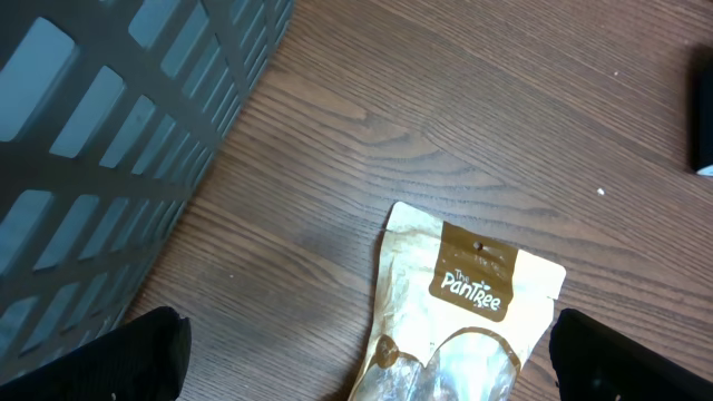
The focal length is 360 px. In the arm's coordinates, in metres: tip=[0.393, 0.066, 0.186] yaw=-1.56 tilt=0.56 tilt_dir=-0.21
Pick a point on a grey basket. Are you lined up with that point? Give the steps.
Grey basket: at (129, 76)
Where the gripper would land: (324, 265)
Error right in the picture ≈ -0.069 m
Error up in the picture ≈ 0.075 m
Picture right, in the arm's axes = (cos(yaw), sin(yaw)) = (cos(-1.56), sin(-1.56)) = (0.011, -1.000)
Picture up, in the arm's axes = (-sin(yaw), cos(yaw)) = (1.000, 0.011)
Move = error right * picture right + error up * picture up = -0.069 * (0.011, -1.000) + 0.075 * (1.000, 0.011) = (0.074, 0.070) m
New position = tip + move = (0.393, 0.066) + (0.074, 0.070) = (0.467, 0.136) m
Distance to move = sqrt(0.074^2 + 0.070^2) = 0.102 m
Lined up (within 0.02 m)? 0.102 >= 0.02, so no
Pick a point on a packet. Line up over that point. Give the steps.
Packet: at (469, 290)
Where the gripper would land: (324, 265)
Error right in the picture ≈ 0.111 m
Error up in the picture ≈ -0.017 m
Picture right, in the arm's axes = (cos(yaw), sin(yaw)) = (cos(-1.56), sin(-1.56)) = (0.011, -1.000)
Picture up, in the arm's axes = (-sin(yaw), cos(yaw)) = (1.000, 0.011)
Move = error right * picture right + error up * picture up = 0.111 * (0.011, -1.000) + (-0.017) * (1.000, 0.011) = (-0.016, -0.111) m
New position = tip + move = (0.393, 0.066) + (-0.016, -0.111) = (0.377, -0.045) m
Distance to move = sqrt((-0.016)^2 + (-0.111)^2) = 0.112 m
Lined up to begin with (within 0.02 m)? 0.112 >= 0.02, so no
